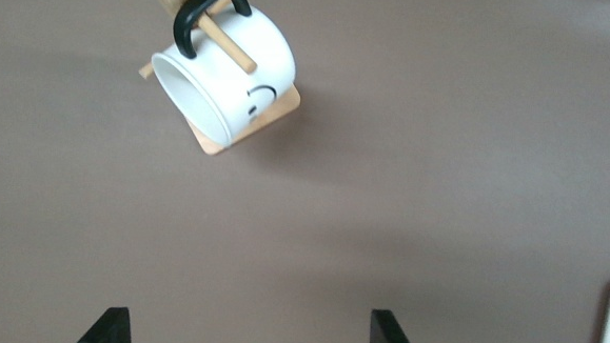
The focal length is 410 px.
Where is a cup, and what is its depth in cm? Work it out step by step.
Pixel: (220, 98)
Edge pixels: (176, 17), (266, 107)
Size in the image = sqrt((266 - 176)**2 + (107 - 17)**2) = 127 px
Real size ~ 10.0 cm
Depth = focal length * real size / size in the image = 410 * 10.0 / 127 = 32.3 cm
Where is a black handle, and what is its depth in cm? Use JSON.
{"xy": [196, 4], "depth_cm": 27.7}
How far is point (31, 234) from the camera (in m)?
0.607
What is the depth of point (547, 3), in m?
0.590
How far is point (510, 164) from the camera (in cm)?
59.3
